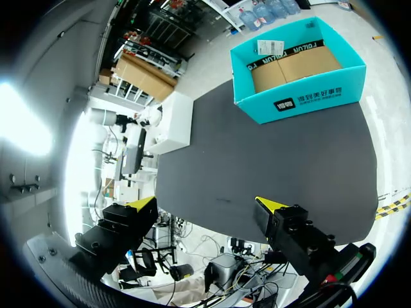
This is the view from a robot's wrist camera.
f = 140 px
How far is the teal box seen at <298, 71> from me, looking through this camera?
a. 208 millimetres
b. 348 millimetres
b
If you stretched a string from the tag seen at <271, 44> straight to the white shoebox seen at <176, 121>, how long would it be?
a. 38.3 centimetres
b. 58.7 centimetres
b
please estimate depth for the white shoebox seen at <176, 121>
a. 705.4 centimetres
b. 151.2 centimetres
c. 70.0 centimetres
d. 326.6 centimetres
c
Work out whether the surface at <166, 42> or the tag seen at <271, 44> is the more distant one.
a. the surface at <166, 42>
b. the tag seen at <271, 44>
a
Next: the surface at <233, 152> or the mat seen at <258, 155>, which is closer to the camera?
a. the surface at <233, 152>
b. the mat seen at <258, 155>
b
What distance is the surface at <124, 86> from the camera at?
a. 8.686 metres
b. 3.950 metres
b
